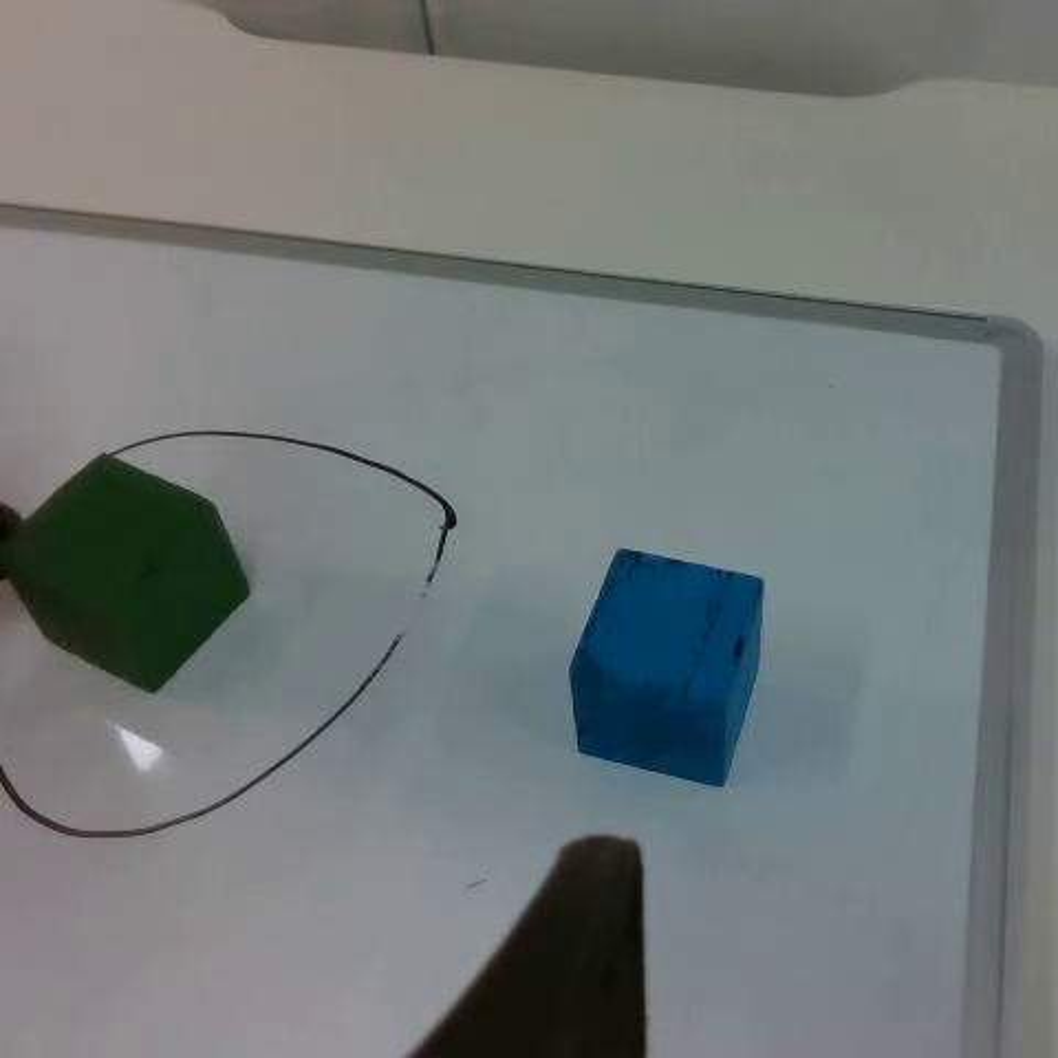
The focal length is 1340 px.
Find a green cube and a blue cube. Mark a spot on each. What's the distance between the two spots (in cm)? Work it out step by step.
Green cube: pixel (139, 565), depth ≈ 41.8 cm
Blue cube: pixel (666, 668), depth ≈ 39.2 cm
Offset in the image plane ≈ 16.6 cm
Depth offset = 41.8 − 39.2 = 2.6 cm
Total distance = √(offset in the image plane² + depth offset²) = √(16.6² + 2.6²) = 16.8 cm
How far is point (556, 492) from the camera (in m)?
0.51
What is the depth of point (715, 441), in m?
0.52
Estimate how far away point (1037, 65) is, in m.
0.71
